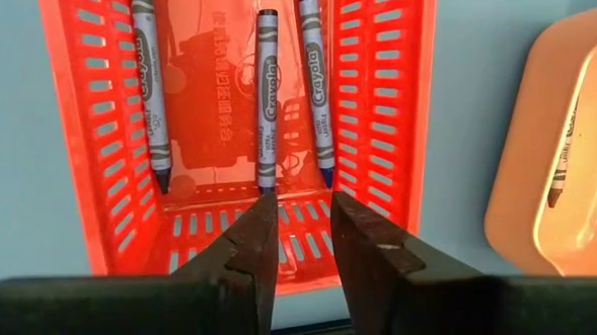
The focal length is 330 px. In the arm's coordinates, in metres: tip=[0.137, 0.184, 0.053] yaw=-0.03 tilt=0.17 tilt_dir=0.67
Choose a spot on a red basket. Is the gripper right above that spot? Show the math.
Red basket: pixel (149, 229)
Going straight down, the gripper lands at: (285, 162)
Offset right in the image ≈ -0.060 m
Offset up in the image ≈ -0.020 m
Image right, in the arm's axes = (cos(yaw), sin(yaw)) = (cos(-0.03), sin(-0.03)) = (1.000, -0.030)
Image up, in the arm's axes = (-sin(yaw), cos(yaw)) = (0.030, 1.000)
Move = offset right × image right + offset up × image up = -0.060 × (1.000, -0.030) + (-0.020) × (0.030, 1.000) = (-0.061, -0.018) m
New position = tip + move = (0.137, 0.184) + (-0.061, -0.018) = (0.076, 0.166) m
Length of the move = √((-0.061)² + (-0.018)²) = 0.064 m
Lined up (within 0.02 m)? 0.064 ≥ 0.02, so no
